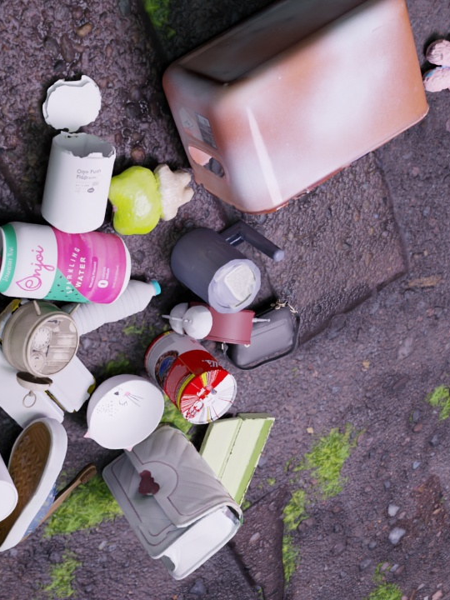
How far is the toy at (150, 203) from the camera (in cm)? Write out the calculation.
Opposite edges: (108, 194), (193, 194)
Physical span ≈ 10.8 cm
Span in the image = 193 - 108 = 85 px
Focal length ≈ 760 px
Depth = focal length · physical span / span in the image = 760 · 10.8 / 85 = 96.6 cm
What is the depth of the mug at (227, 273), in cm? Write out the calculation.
Opposite edges: (178, 240), (256, 298)
Physical span ≈ 12.9 cm
Span in the image = √((256 - 178)² + (298 - 240)²) = 97 px
Depth = focal length · physical span / span in the image = 760 · 12.9 / 97 = 101.1 cm
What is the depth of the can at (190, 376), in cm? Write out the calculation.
Opposite edges: (153, 340), (225, 413)
Physical span ≈ 14.4 cm
Span in the image = √((225 - 153)² + (413 - 340)²) = 103 px
Depth = focal length · physical span / span in the image = 760 · 14.4 / 103 = 106.3 cm
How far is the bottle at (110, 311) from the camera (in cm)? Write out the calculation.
Opposite edges: (73, 320), (160, 287)
Physical span ≈ 12.3 cm
Span in the image = √((160 - 73)² + (320 - 287)²) = 93 px
Depth = focal length · physical span / span in the image = 760 · 12.3 / 93 = 100.5 cm
